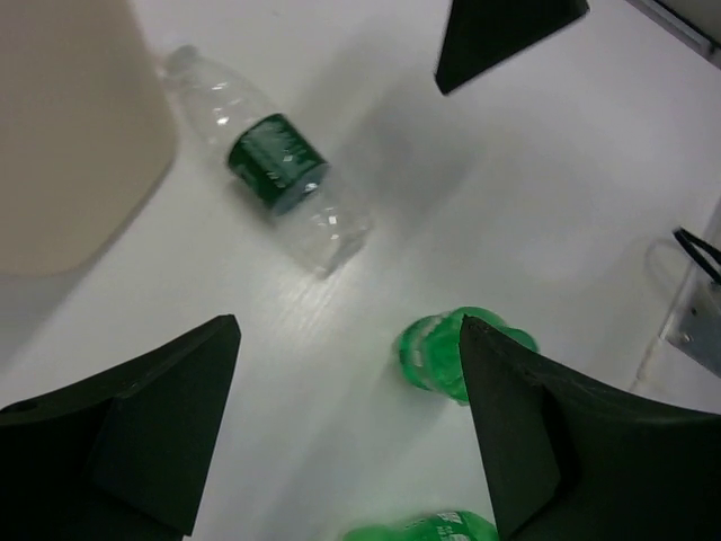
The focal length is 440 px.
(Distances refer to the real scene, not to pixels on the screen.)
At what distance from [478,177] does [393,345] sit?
180mm

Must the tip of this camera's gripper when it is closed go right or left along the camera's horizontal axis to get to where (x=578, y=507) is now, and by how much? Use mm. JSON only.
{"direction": "right", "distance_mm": 40}

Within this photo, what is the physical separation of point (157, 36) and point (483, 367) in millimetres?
427

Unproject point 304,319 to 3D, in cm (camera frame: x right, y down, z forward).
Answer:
(-5.1, 4.1, 37.3)

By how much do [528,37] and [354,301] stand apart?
0.242m

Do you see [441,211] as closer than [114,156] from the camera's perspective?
No

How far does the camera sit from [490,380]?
0.374 ft

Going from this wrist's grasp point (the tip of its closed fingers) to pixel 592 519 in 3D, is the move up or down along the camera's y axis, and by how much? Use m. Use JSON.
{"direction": "down", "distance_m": 0.020}

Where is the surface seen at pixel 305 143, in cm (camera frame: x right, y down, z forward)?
(-4.6, -9.9, 34.4)

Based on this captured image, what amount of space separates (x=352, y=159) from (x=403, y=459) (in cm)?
26.6

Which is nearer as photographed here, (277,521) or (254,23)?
(277,521)

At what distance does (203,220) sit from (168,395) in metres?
0.298

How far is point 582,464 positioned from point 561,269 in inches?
15.29

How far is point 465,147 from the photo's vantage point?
0.427m

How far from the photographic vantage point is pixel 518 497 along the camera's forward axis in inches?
3.67

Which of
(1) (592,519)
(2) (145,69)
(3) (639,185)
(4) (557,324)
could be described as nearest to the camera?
(1) (592,519)

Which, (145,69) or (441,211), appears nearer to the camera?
(145,69)

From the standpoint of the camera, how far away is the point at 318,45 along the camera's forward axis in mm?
421

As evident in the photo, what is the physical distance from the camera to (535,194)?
430 millimetres

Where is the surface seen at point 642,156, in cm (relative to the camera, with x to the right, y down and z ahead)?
(29.2, -12.0, 45.9)

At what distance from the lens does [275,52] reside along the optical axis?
41.2 centimetres

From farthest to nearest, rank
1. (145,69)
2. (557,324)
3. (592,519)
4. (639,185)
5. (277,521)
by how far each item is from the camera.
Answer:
(639,185) > (557,324) > (277,521) > (145,69) > (592,519)

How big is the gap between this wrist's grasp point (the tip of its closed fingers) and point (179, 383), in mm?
58

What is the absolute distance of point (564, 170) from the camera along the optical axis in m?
0.440

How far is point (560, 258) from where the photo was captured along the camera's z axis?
42.2 centimetres

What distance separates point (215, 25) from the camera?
408mm

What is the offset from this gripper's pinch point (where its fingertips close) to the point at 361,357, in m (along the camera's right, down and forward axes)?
(0.004, 0.055, 0.226)
